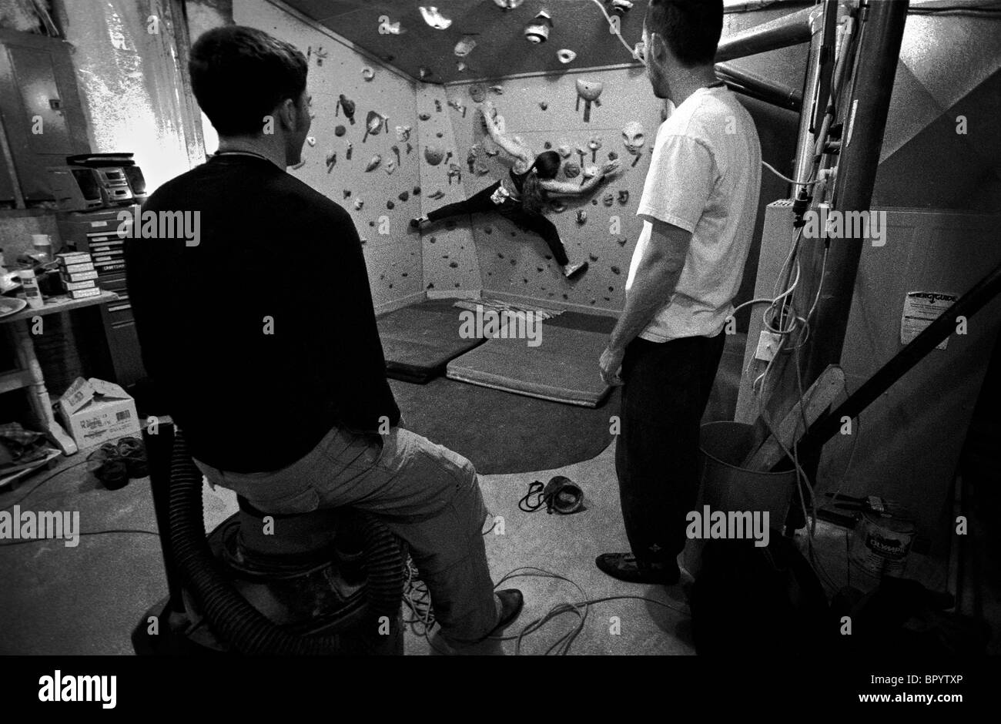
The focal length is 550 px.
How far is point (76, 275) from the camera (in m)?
2.775
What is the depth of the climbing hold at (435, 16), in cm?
390.5
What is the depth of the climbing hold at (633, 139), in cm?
444.9
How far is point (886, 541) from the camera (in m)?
1.837
